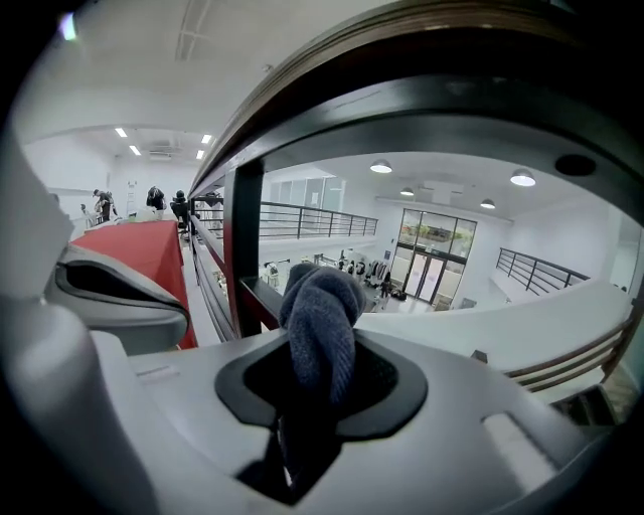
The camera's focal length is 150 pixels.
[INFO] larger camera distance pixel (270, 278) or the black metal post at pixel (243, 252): pixel (270, 278)
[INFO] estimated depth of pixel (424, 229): 641 cm
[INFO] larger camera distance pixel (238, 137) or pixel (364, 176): pixel (364, 176)
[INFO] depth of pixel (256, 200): 18 cm
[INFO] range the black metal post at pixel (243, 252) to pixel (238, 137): 14 cm
